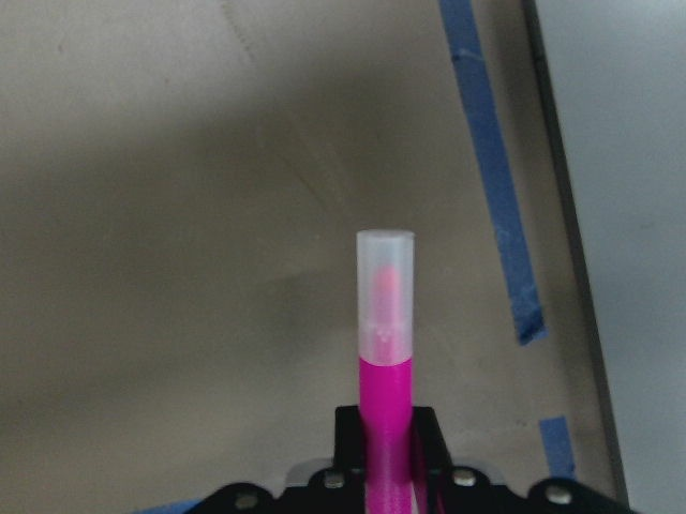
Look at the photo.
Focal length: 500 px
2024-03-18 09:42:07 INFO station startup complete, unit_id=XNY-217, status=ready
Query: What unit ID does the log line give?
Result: XNY-217
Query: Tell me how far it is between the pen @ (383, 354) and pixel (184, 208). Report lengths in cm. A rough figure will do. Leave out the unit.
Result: 9
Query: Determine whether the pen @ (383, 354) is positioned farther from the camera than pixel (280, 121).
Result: No
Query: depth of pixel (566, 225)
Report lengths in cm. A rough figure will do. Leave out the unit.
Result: 17
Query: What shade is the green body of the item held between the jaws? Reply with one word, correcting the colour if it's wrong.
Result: Pink
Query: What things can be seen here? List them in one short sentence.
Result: There is a pink marker with a clear cap, black gripper jaws, strips of blue tape and a pale grey panel with a dark edge.
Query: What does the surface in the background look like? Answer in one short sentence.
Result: It is a plain, dull grey-brown surface with a few faint marks.
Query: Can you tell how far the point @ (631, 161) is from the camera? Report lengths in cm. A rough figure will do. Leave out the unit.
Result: 16
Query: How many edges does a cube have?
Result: 12 edges
